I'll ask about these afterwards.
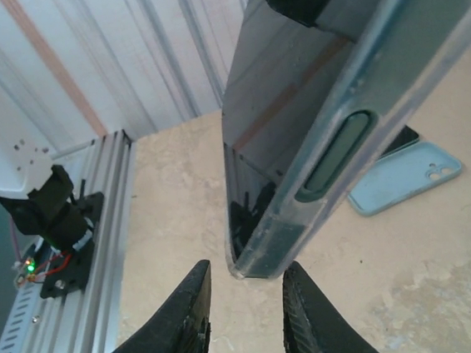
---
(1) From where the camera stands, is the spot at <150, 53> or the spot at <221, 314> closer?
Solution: The spot at <221, 314>
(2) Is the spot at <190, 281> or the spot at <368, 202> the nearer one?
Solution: The spot at <190, 281>
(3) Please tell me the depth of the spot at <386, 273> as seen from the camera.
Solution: Approx. 361 millimetres
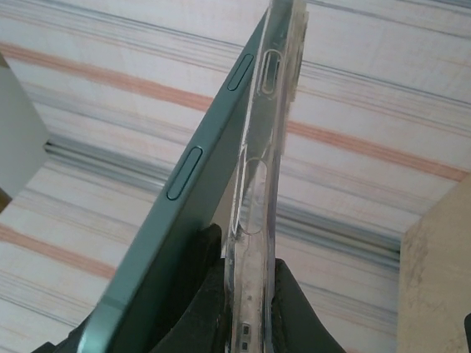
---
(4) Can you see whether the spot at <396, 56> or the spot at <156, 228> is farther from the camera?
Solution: The spot at <396, 56>
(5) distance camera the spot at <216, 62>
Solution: Approx. 529 millimetres
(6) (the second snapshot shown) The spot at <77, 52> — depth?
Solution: Approx. 618 millimetres
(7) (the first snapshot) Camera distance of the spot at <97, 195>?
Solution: Approx. 619 millimetres
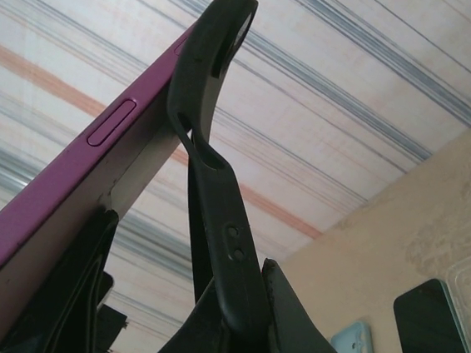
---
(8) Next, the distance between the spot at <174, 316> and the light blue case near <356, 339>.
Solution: Approx. 452 millimetres
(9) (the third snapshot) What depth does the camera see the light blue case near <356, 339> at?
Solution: Approx. 429 millimetres
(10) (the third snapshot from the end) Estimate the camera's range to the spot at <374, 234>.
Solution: Approx. 398 millimetres
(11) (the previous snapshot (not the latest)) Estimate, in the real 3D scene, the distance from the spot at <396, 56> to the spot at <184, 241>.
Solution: Approx. 429 millimetres
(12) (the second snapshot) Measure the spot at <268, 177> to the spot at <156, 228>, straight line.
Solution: Approx. 36 millimetres
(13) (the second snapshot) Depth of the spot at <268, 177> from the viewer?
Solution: Approx. 99 millimetres
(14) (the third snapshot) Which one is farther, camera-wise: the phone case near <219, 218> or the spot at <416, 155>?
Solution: The spot at <416, 155>
